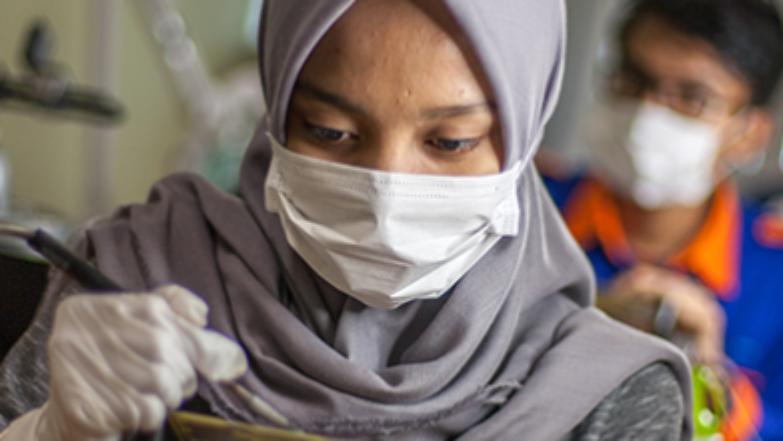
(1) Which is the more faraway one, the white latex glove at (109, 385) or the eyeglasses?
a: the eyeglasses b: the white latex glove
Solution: a
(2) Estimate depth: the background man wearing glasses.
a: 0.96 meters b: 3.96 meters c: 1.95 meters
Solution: c
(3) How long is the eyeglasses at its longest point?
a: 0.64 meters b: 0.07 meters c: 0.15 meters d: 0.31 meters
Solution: c
